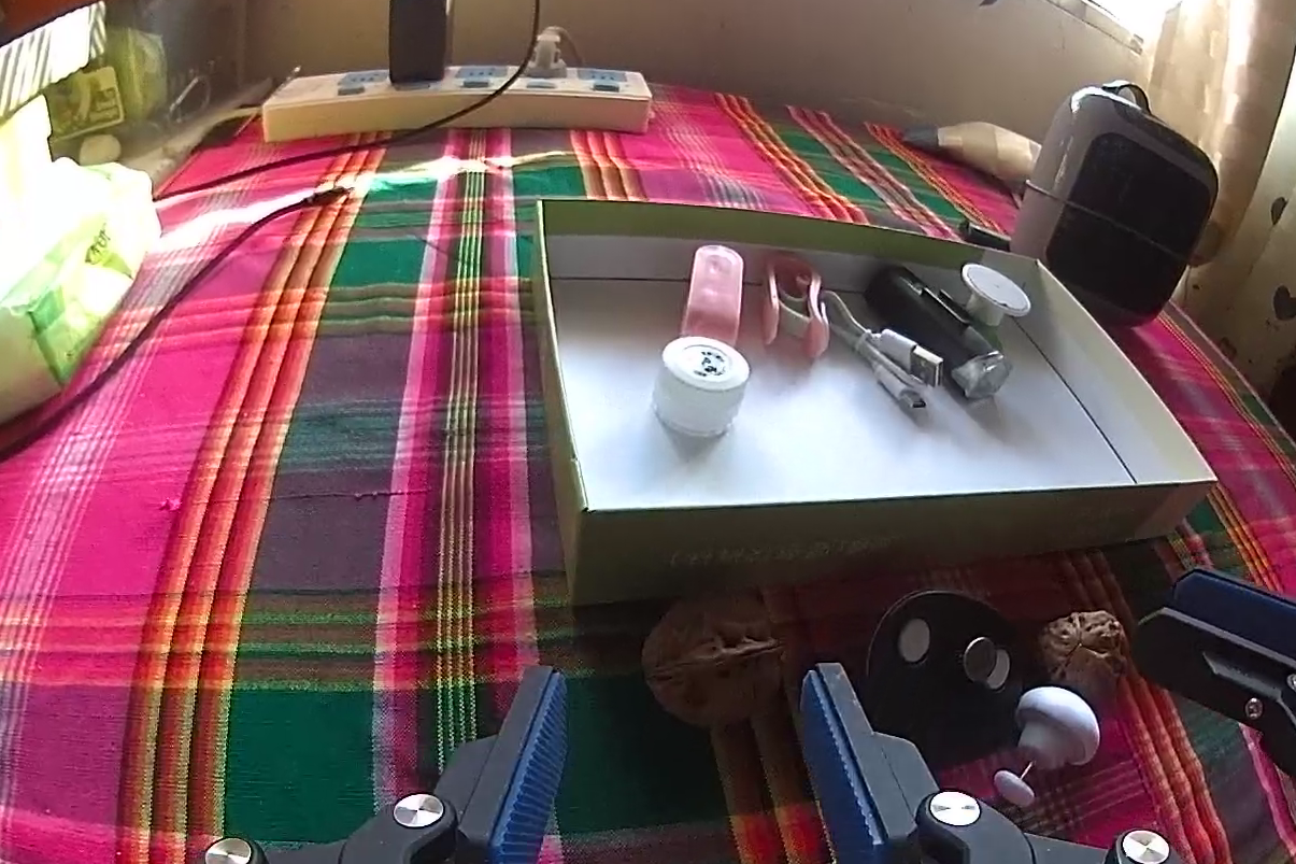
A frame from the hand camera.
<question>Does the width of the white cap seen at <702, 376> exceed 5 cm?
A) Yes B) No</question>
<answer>B)</answer>
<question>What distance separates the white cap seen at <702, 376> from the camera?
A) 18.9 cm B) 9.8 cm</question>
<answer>A)</answer>
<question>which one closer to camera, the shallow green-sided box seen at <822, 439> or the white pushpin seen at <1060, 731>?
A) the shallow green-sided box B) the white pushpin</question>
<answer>B)</answer>
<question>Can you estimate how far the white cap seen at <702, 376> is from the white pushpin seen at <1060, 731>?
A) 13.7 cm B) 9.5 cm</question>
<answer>A)</answer>
